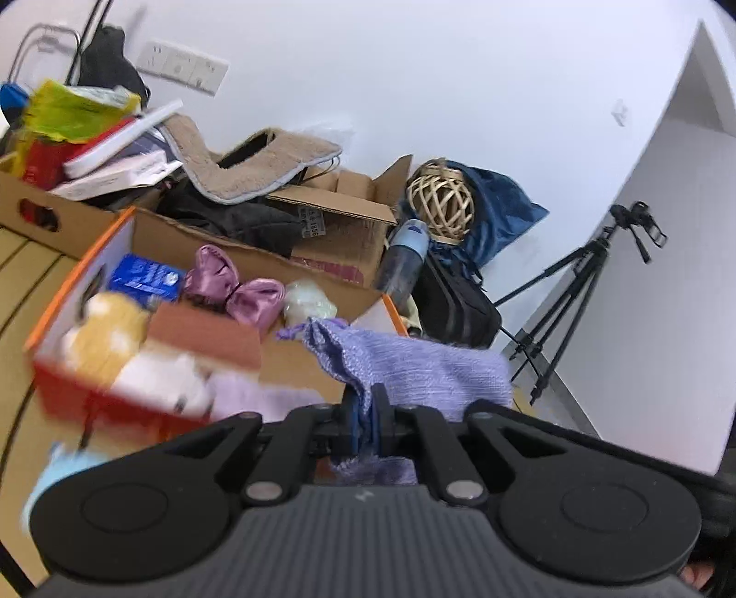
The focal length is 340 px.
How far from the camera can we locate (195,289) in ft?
0.953

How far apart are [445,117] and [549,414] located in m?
1.819

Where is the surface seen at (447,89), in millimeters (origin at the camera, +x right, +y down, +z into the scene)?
(218, -586, 772)

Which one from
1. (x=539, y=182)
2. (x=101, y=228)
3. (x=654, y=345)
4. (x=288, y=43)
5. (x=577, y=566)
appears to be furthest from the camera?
(x=654, y=345)

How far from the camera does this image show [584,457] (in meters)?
0.062

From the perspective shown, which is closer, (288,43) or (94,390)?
(94,390)

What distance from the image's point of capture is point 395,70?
72.4cm

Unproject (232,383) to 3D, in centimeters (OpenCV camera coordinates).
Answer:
(-9.4, 5.4, 22.6)

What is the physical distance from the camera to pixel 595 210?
107.4cm

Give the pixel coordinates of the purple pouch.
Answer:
(414, 363)

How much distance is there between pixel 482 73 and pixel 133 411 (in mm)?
1032

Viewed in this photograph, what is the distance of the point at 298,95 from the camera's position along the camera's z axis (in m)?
0.723

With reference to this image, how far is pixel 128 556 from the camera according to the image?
3.3 cm

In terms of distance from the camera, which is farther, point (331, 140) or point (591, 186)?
point (591, 186)

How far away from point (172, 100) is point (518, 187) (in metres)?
0.919

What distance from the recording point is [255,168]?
0.459 meters

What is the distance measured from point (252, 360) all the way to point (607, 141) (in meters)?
1.335

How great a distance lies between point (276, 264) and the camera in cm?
36.8

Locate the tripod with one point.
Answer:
(584,294)
